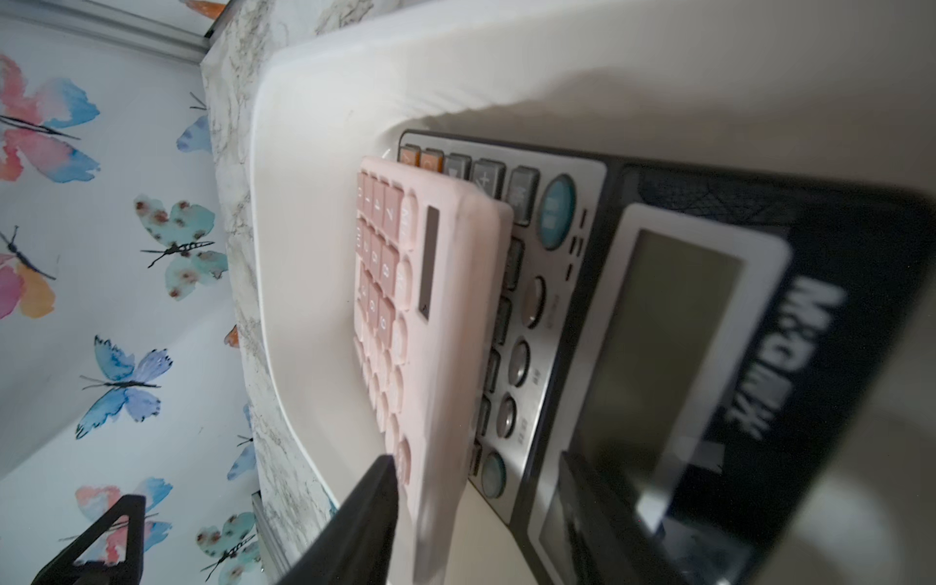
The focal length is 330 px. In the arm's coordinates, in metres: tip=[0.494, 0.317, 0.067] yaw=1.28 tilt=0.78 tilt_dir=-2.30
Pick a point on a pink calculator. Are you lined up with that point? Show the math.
Pink calculator: at (420, 200)
Going straight down, the gripper lands at: (528, 432)
Gap right in the picture ~ -0.023 m
Gap up in the picture ~ 0.074 m
Picture right, in the arm's axes = (cos(yaw), sin(yaw)) = (cos(1.28), sin(1.28)) = (0.287, 0.958)
Picture up, in the arm's axes = (-sin(yaw), cos(yaw)) = (-0.958, 0.287)
Move = gap right * picture right + gap up * picture up = -0.023 * (0.287, 0.958) + 0.074 * (-0.958, 0.287) = (-0.077, -0.001) m
New position = tip + move = (0.494, 0.317) + (-0.077, -0.001) = (0.417, 0.316) m
Length of the move = sqrt((-0.077)**2 + (-0.001)**2) = 0.077 m
Lined up (within 0.02 m)? 0.077 >= 0.02, so no
